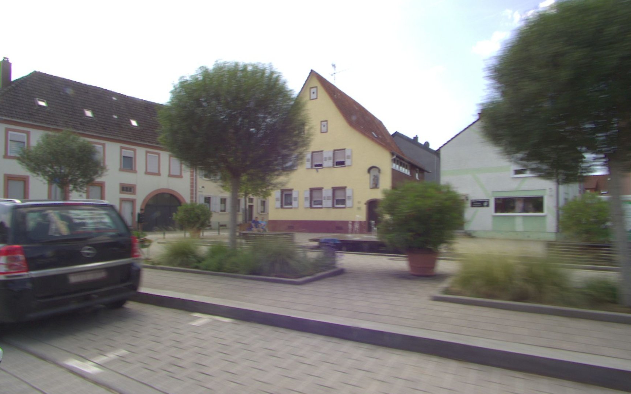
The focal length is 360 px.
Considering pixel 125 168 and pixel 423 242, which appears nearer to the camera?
pixel 423 242

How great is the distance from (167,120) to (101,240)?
395 centimetres

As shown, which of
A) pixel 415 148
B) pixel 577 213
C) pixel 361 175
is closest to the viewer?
pixel 577 213

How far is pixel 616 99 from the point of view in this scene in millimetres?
4347

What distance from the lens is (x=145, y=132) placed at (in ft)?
99.8

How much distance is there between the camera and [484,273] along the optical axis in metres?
5.36

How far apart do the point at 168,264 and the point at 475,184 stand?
21.3 metres

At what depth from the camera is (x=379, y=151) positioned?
2637 cm

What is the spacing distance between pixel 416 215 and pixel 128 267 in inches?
216

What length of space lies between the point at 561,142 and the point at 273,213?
26.6 meters

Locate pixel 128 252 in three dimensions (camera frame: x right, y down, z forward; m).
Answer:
(-2.59, 0.74, 4.99)

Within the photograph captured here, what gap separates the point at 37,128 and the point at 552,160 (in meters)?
28.6

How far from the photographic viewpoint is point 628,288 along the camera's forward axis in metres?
4.83

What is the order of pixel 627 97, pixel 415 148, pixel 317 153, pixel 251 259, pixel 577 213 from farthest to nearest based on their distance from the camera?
pixel 415 148 > pixel 317 153 > pixel 577 213 > pixel 251 259 > pixel 627 97

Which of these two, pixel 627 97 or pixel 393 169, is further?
pixel 393 169

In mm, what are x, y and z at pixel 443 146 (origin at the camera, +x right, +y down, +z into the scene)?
(9177, -3462, 25769)

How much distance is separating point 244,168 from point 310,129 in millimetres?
2284

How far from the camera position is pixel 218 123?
23.9 ft

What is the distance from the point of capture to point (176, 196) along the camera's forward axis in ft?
105

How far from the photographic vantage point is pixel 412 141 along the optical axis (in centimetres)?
4188

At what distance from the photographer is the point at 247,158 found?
25.4 feet

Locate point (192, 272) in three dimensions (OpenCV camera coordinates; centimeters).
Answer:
(-258, 154, 757)

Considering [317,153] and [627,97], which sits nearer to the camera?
[627,97]
